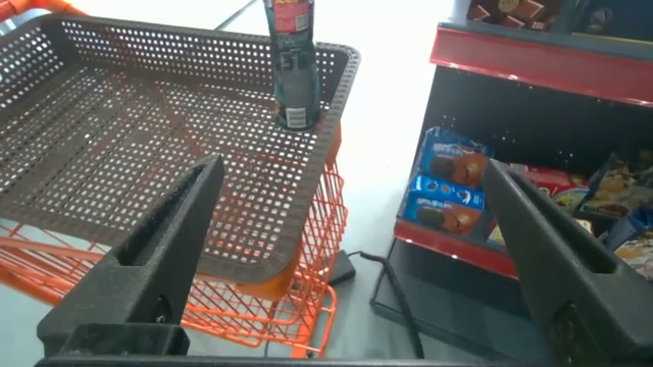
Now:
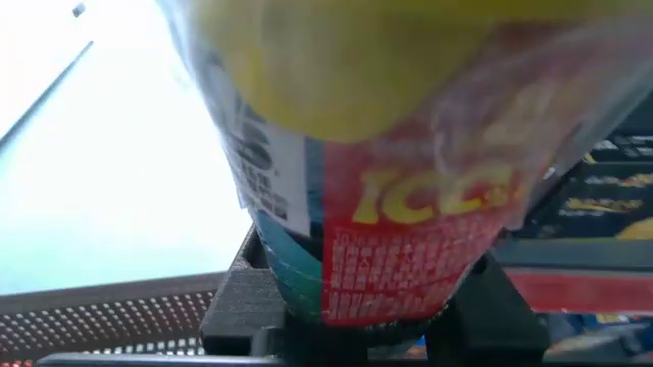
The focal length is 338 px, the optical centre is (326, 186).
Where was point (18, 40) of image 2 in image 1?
out of view
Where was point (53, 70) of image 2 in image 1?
out of view
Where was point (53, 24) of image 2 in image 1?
out of view
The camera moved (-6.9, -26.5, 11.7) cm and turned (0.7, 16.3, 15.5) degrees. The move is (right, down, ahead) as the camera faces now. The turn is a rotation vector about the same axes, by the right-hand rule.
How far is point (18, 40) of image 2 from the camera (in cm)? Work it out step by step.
Match in image 1: out of view, so can't triangulate
Estimated depth: about 134.6 cm
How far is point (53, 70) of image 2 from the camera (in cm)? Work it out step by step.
Match in image 1: out of view, so can't triangulate
Estimated depth: about 151.1 cm
